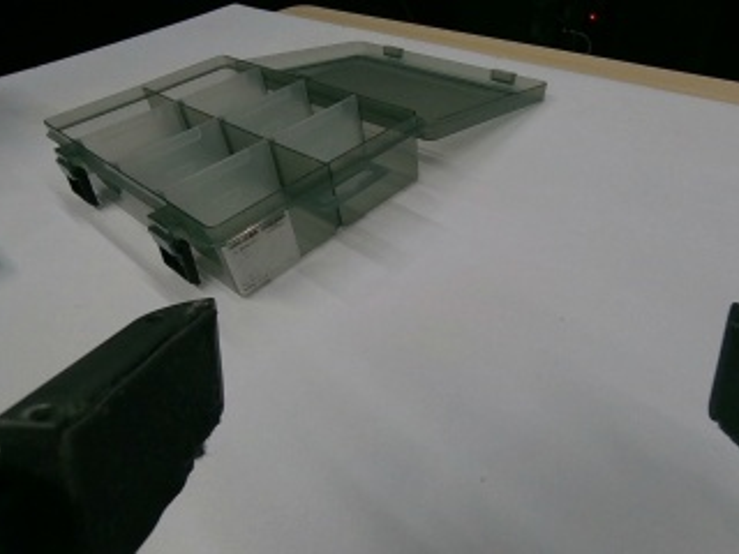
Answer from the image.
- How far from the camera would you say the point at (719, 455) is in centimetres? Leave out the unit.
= 14.9
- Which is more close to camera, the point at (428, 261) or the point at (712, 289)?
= point at (712, 289)
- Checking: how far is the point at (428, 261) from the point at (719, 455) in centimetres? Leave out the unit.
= 14.0
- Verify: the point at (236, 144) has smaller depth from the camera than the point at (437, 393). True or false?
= false
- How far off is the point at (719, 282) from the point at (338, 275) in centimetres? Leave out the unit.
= 16.9
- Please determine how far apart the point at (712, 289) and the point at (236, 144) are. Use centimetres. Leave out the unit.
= 25.6
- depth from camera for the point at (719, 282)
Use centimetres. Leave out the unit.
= 19.9
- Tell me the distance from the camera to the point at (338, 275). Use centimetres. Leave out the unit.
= 24.4
